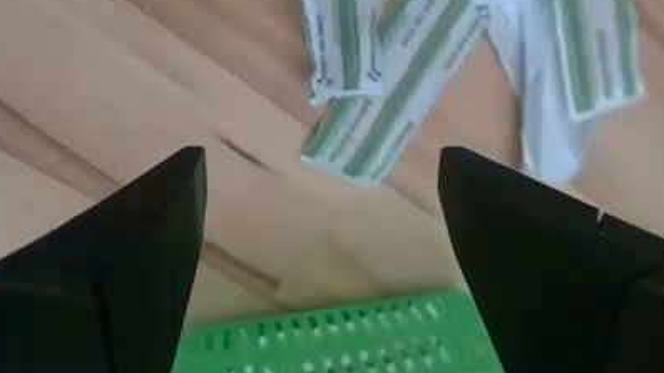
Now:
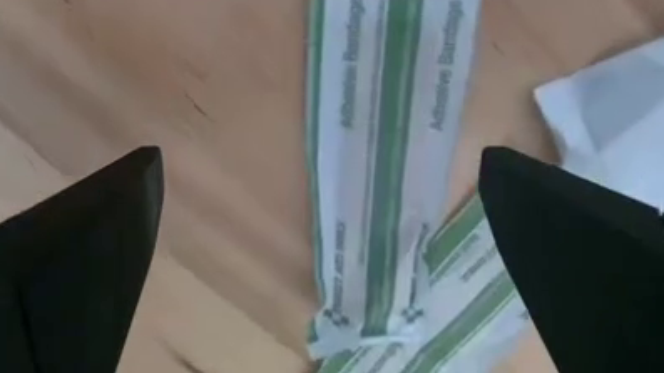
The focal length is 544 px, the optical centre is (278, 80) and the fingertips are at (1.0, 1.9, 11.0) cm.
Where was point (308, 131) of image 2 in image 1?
out of view
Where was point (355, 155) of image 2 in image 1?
out of view
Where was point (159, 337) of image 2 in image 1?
[207, 124]
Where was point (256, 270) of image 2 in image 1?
[269, 59]
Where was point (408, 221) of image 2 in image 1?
[362, 9]
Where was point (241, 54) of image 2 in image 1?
out of view
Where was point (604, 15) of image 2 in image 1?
out of view
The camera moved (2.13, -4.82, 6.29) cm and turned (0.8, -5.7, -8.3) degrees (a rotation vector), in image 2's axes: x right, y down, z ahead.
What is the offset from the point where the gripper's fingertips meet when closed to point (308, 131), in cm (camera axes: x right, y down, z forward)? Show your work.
Match in image 1: out of view, so can't triangulate
Depth by eye ≈ 11.6 cm
Right of the camera = (x - centre x) × depth / focal length = (308 - 278) × 11.6 / 544 = 0.6 cm
Down from the camera = (y - centre y) × depth / focal length = (131 - 80) × 11.6 / 544 = 1.1 cm
From the fingertips = (right, down, depth) - fingertips = (0.6, 1.1, 11.6) - (1.0, 1.9, 11.0) = (-0.4, -0.8, 0.6) cm
If I closed now, would that point be between the fingertips? maybe
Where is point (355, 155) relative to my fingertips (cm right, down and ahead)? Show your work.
Match in image 1: out of view, so can't triangulate
Depth by eye ≈ 11.7 cm
Right of the camera = (x - centre x) × depth / focal length = (355 - 278) × 11.7 / 544 = 1.7 cm
Down from the camera = (y - centre y) × depth / focal length = (155 - 80) × 11.7 / 544 = 1.6 cm
From the fingertips = (right, down, depth) - fingertips = (1.7, 1.6, 11.7) - (1.0, 1.9, 11.0) = (0.7, -0.3, 0.7) cm
If I closed now, would that point be between the fingertips? maybe
